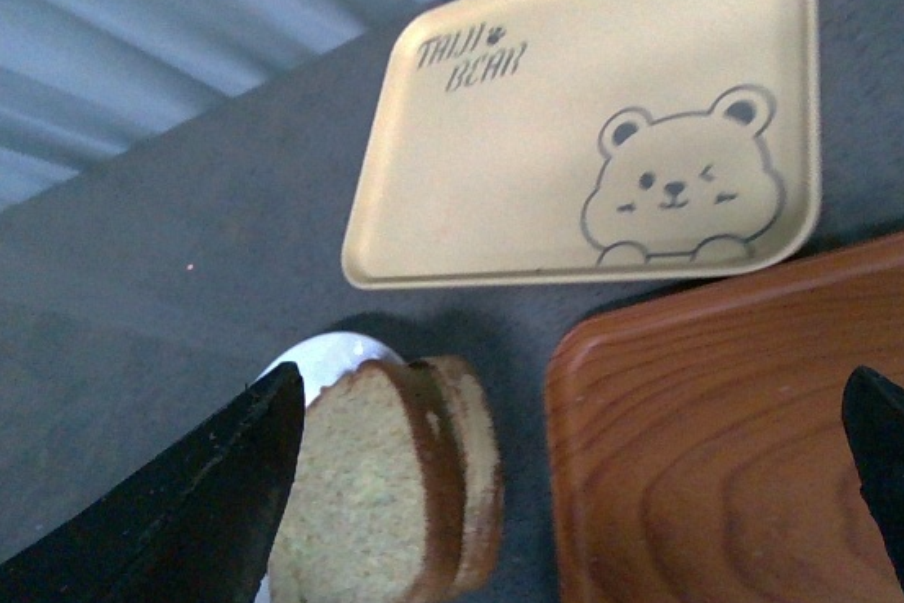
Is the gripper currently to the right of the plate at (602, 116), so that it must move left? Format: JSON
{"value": false}
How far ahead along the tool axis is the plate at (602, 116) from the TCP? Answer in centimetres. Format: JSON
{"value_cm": 28.6}
